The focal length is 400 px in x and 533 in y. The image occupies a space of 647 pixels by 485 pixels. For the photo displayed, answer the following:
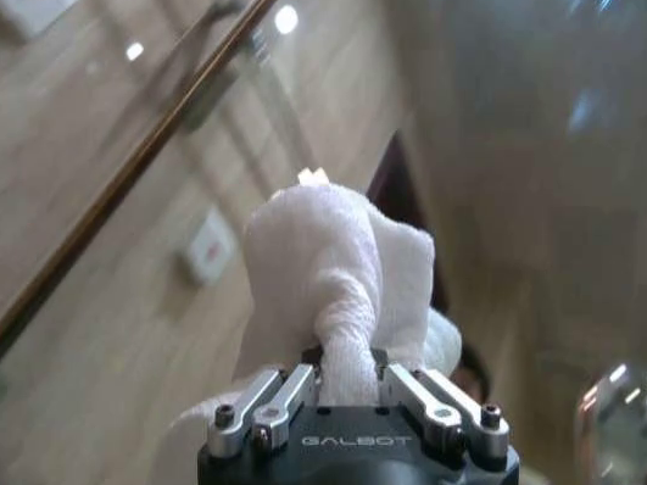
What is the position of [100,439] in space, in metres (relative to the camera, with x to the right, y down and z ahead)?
(-0.397, 0.263, 0.708)

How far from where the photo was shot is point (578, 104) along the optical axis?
47.67 inches

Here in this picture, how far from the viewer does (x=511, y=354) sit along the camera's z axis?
65.55 inches

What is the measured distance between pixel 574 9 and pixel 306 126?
77.7cm

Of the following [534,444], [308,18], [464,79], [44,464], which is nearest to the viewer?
[44,464]

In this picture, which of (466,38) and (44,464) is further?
(466,38)

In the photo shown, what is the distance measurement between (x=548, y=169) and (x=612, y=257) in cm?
36.9

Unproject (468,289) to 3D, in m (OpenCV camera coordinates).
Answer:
(0.648, 0.154, 1.753)

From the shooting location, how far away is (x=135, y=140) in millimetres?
738

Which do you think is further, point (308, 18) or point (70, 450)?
point (308, 18)

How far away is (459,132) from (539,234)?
458mm

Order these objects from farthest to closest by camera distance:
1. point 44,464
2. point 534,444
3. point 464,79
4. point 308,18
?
1. point 534,444
2. point 464,79
3. point 308,18
4. point 44,464

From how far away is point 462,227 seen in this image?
178.5 centimetres

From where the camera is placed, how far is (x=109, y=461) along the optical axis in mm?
722

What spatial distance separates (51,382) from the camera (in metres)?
0.65

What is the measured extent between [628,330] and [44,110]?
201.8 cm

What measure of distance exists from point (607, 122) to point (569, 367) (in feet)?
3.60

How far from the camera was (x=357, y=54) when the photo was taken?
4.000 feet

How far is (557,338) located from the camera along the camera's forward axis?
1.87m

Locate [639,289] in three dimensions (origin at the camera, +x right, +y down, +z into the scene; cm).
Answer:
(119.4, 13.2, 147.9)

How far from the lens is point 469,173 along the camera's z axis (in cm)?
158.9

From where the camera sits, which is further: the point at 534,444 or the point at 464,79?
the point at 534,444

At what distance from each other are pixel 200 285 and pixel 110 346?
0.633 feet
